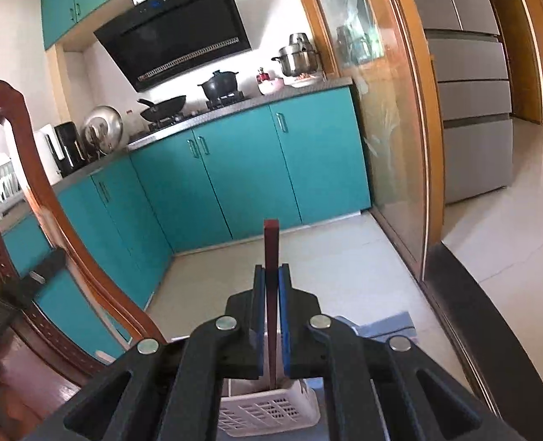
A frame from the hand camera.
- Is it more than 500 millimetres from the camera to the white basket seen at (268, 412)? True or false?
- false
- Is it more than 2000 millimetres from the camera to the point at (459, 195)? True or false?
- false
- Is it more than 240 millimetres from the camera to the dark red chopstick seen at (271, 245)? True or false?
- false
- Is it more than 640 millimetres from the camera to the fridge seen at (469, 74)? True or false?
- true
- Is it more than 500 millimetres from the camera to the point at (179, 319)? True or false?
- true
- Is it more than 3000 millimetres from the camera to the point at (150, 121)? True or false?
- false
